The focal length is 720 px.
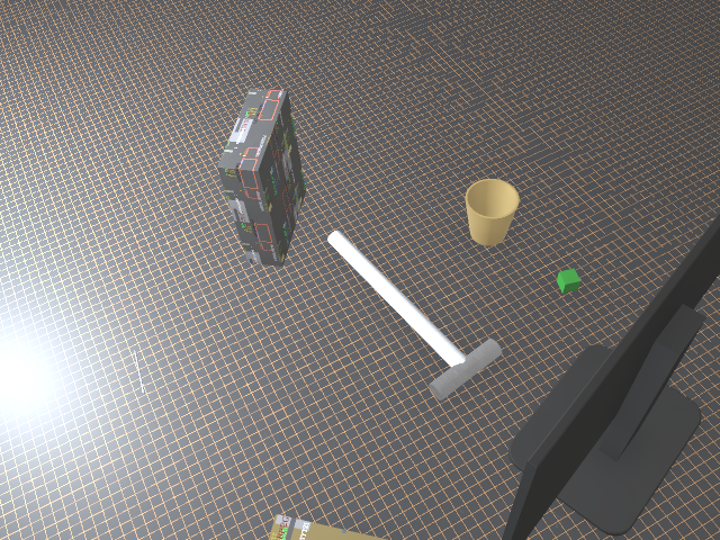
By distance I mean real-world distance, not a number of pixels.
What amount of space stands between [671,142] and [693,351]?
1.348ft

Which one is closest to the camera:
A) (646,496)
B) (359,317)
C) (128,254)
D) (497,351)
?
(646,496)

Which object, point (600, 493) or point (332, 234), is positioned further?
point (332, 234)

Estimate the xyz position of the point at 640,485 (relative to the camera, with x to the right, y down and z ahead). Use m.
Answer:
(0.342, 0.263, 0.880)

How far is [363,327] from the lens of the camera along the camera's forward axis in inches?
41.32

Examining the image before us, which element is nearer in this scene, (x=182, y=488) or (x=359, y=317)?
(x=182, y=488)

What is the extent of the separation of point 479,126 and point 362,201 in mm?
266

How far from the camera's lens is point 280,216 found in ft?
3.543

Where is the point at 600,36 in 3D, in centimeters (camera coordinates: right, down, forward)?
(46.8, -45.5, 140.6)

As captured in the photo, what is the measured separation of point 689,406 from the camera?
3.068 feet

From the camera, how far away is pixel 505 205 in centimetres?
111.3

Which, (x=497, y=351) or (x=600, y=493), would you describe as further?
(x=497, y=351)

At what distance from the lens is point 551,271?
108.6 cm

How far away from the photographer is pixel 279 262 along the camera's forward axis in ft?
3.663

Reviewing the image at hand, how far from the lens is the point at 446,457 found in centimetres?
92.7

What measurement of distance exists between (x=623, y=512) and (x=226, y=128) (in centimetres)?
90.7

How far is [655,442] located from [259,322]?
0.563 metres

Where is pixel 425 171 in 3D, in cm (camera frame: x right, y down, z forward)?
(11.2, -16.7, 122.4)

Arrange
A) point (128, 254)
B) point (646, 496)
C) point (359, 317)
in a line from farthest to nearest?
point (128, 254), point (359, 317), point (646, 496)

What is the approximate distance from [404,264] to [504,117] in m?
0.371

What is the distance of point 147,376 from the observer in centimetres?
102.5

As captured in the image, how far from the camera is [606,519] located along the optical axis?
859mm

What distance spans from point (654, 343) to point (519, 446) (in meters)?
0.283
